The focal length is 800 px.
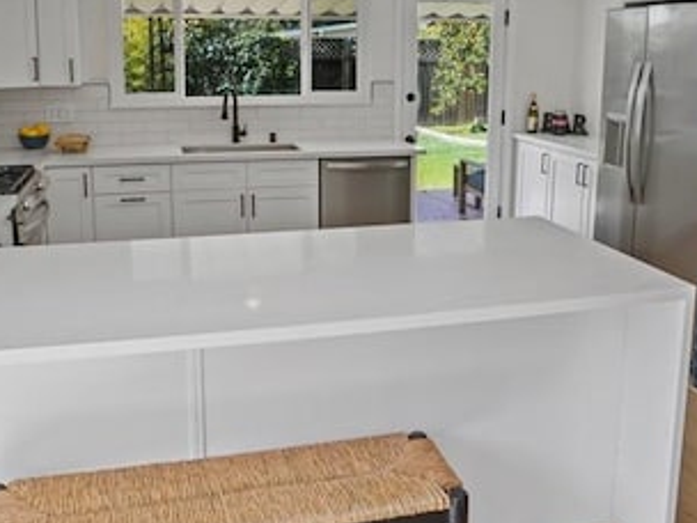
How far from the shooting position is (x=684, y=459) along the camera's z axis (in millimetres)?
3066

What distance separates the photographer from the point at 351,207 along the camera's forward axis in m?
5.13

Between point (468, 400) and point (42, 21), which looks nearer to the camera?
point (468, 400)

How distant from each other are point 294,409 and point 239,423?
0.15 metres

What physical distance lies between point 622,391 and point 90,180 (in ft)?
11.0

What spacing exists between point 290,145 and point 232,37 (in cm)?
85

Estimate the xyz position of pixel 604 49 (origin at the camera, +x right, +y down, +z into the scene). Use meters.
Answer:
(1.66, -1.38, 5.04)

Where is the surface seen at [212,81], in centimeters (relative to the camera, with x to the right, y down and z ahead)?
(-94, -124, 537)

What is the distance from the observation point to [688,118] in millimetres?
4043

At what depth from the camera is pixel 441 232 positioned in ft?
8.92

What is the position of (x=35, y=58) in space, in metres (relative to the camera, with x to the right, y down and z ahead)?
(-1.83, -1.19, 4.56)

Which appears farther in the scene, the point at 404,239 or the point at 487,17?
the point at 487,17

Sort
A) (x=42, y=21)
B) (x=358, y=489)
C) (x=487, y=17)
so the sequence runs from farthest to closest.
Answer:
(x=487, y=17)
(x=42, y=21)
(x=358, y=489)

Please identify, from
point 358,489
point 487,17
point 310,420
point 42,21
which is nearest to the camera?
point 358,489

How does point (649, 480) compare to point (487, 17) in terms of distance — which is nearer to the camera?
point (649, 480)

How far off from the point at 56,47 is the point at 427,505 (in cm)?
382

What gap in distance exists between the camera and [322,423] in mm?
2287

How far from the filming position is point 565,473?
2.55m

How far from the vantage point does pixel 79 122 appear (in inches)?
203

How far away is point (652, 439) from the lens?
240 centimetres

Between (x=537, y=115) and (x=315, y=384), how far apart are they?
4085 mm

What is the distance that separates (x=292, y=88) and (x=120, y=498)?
4016 millimetres

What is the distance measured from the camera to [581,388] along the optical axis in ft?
8.12
